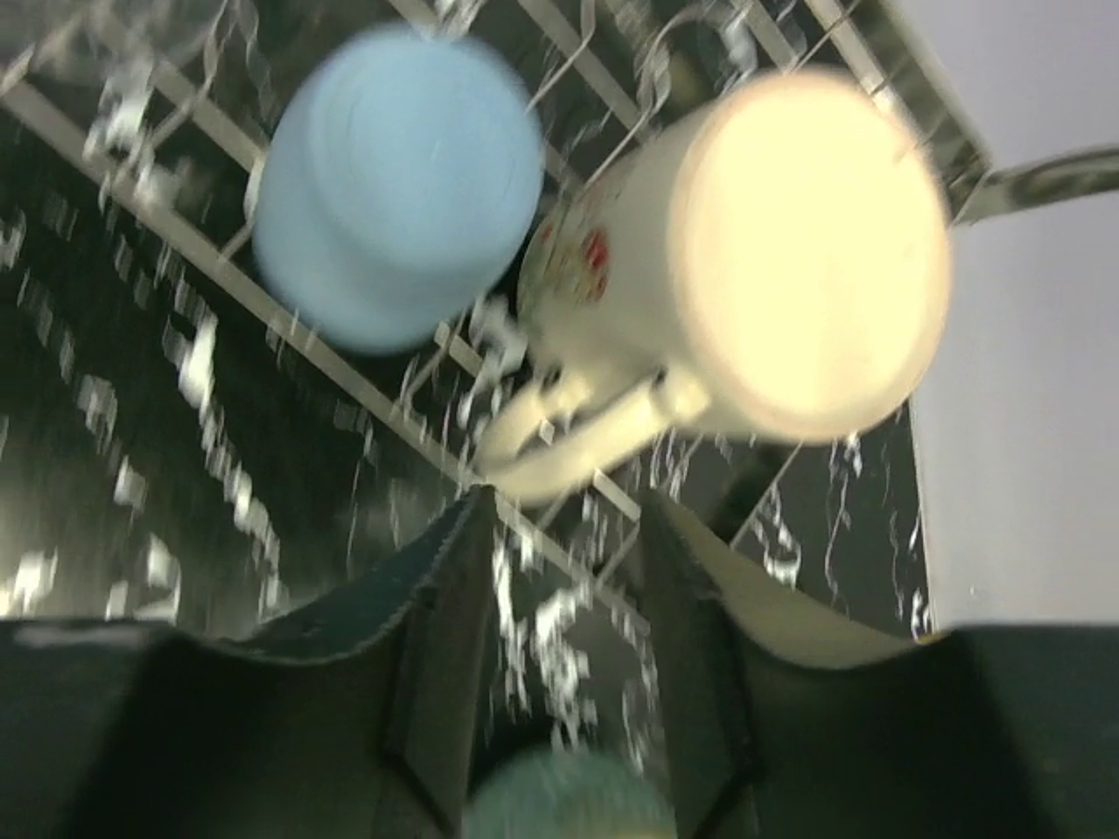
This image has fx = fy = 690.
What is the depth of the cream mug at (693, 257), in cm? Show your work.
Physical size ~ 8.8 cm
Edge pixels: (666, 130), (732, 434)
Apparent size = sqrt((732 - 666)**2 + (434 - 130)**2) = 311 px
Depth = focal length * physical size / apparent size = 690 * 8.8 / 311 = 19.5 cm
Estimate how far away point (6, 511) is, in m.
0.249
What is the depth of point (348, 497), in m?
0.297
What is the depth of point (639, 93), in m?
0.342
